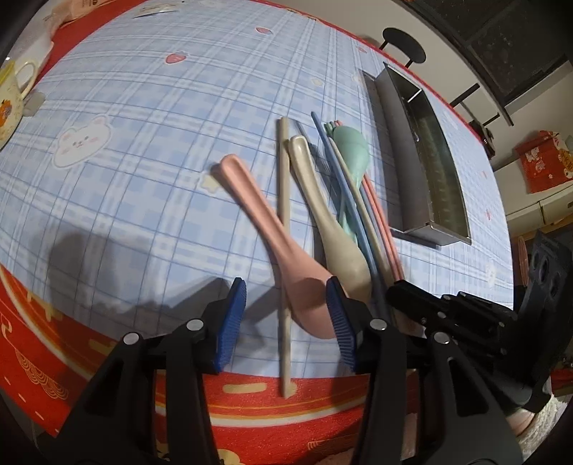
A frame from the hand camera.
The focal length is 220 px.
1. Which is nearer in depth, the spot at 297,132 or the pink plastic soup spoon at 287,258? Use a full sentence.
Of the spot at 297,132 and the pink plastic soup spoon at 287,258, the lower depth value goes to the pink plastic soup spoon at 287,258.
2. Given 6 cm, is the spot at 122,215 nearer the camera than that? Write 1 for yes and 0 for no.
0
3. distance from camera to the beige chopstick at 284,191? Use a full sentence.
Seen from the camera, the beige chopstick at 284,191 lies at a depth of 16.3 cm.
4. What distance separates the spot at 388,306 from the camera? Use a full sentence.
The camera is separated from the spot at 388,306 by 16.5 cm.
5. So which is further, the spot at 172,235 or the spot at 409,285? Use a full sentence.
In this photo, of the spot at 172,235 and the spot at 409,285, the more distant one is the spot at 409,285.
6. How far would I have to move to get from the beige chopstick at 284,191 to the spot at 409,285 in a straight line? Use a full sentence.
The real-world distance between the beige chopstick at 284,191 and the spot at 409,285 is approximately 12.3 cm.
